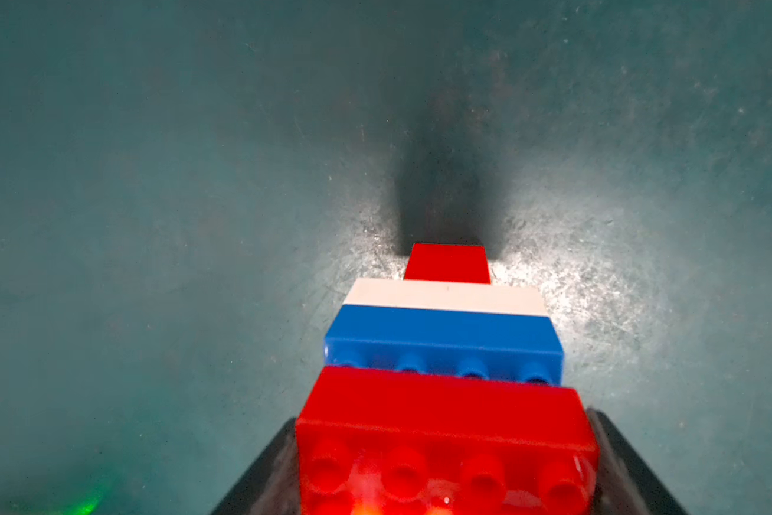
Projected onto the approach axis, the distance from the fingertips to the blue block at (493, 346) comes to 12 mm.
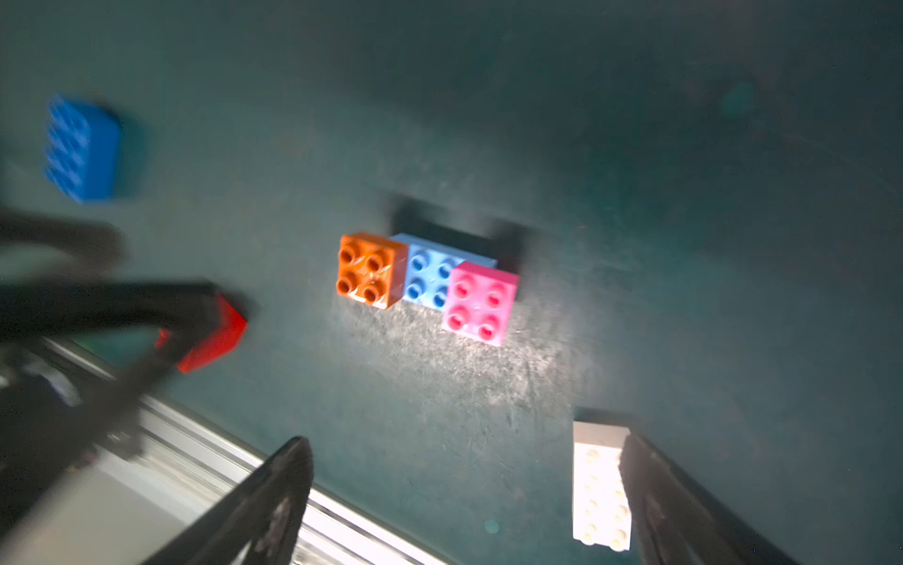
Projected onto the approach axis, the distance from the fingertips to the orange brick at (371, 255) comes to 89 mm.
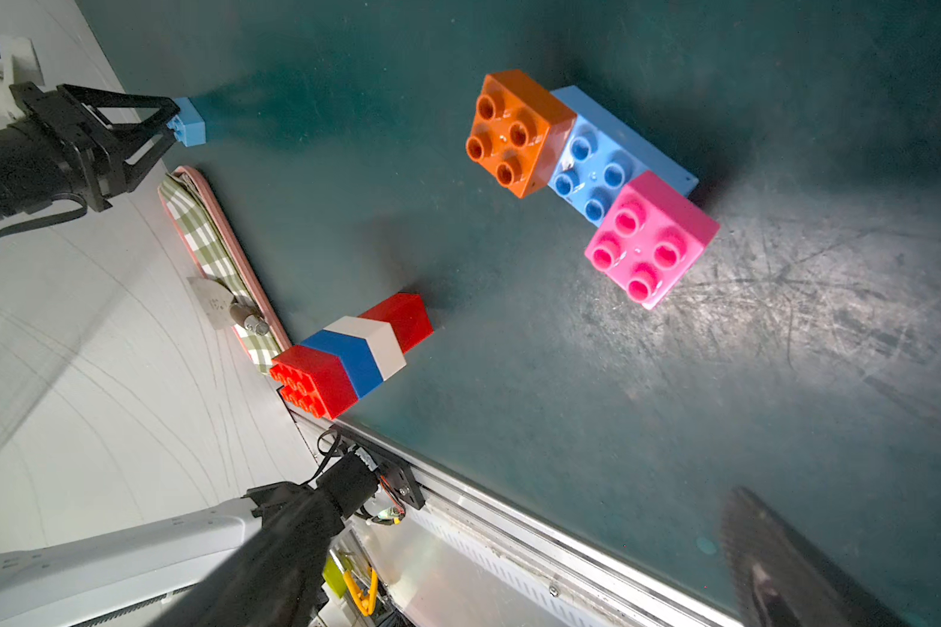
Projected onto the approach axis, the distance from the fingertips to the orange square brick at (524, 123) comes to 91 mm.
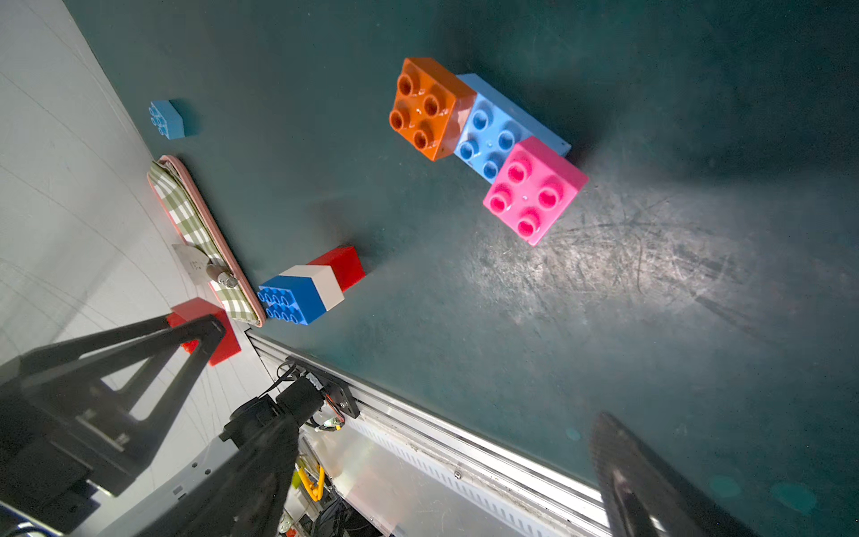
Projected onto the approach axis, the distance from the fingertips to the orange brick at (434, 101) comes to 93 mm.
